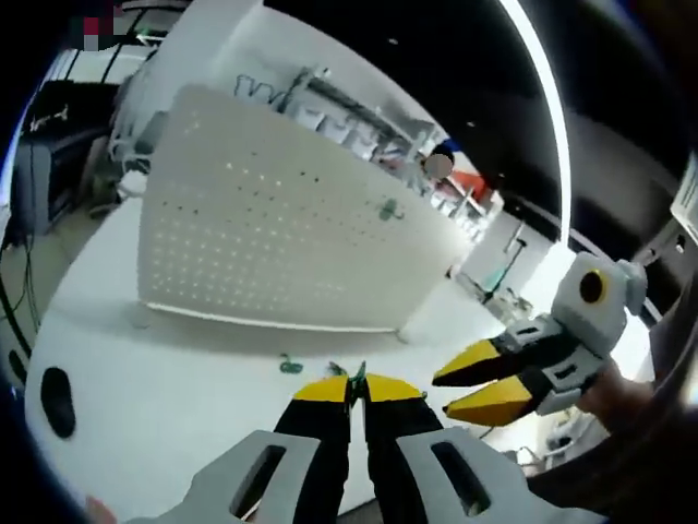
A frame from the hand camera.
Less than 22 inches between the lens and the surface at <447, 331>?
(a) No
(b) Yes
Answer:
(a) No
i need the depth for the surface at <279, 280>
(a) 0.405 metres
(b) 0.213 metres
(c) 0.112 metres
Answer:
(a) 0.405 metres
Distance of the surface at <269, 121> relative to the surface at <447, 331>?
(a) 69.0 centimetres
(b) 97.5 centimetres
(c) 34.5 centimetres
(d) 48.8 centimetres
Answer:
(b) 97.5 centimetres
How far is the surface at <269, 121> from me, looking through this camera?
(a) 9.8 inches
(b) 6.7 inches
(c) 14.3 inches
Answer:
(a) 9.8 inches
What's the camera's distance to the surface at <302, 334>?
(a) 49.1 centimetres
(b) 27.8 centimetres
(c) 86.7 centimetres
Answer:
(a) 49.1 centimetres
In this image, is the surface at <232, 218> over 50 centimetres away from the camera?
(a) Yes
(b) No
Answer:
(b) No
